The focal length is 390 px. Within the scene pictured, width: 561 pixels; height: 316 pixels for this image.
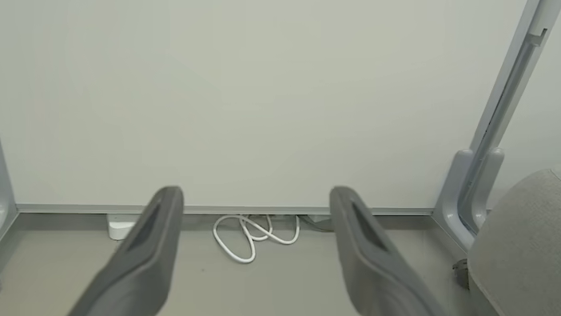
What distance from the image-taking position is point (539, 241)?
54.7 cm

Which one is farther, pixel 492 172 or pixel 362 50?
pixel 492 172

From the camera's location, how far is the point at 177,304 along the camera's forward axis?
0.685m

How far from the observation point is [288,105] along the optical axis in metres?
0.747

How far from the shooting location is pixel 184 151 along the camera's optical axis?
0.757m

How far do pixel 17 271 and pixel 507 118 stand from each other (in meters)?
1.033

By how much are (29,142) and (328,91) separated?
1.847 ft

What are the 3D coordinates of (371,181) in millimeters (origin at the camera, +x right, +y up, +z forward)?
(202, -52, 866)

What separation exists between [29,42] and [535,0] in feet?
2.931

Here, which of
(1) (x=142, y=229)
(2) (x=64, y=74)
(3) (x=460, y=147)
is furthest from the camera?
(3) (x=460, y=147)

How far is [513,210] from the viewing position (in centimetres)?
61.3

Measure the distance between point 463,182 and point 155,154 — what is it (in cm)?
68.8

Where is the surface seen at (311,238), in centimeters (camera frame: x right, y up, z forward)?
(7.3, -18.6, 89.8)

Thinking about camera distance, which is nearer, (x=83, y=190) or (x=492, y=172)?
(x=83, y=190)

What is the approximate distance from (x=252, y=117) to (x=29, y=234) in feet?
1.745

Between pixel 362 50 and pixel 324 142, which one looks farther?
pixel 324 142

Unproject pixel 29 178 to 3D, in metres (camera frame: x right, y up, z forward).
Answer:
(-0.483, -0.039, 0.732)

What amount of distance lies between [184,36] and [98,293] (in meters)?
0.642

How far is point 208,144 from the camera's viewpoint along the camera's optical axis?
75.7cm

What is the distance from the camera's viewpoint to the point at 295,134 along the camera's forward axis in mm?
778

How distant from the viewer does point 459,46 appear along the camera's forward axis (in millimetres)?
747

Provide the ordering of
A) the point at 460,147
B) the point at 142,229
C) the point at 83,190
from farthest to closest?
the point at 460,147
the point at 83,190
the point at 142,229

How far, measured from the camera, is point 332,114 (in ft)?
2.528
